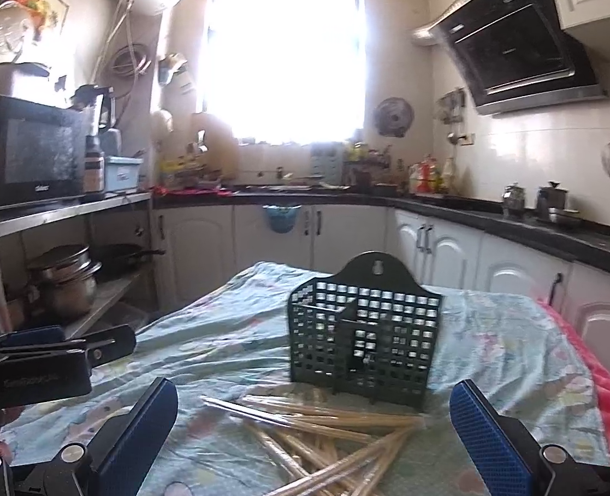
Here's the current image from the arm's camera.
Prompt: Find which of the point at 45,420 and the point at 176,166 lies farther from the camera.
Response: point at 176,166

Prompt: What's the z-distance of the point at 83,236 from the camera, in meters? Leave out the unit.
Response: 1.48

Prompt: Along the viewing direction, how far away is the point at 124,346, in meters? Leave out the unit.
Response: 0.17

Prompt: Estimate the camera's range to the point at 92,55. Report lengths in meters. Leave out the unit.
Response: 1.31

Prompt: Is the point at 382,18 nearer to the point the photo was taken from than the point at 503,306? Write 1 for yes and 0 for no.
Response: 0

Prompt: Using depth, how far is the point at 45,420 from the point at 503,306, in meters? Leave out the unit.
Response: 0.84

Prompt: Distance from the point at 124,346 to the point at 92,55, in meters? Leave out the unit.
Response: 1.90

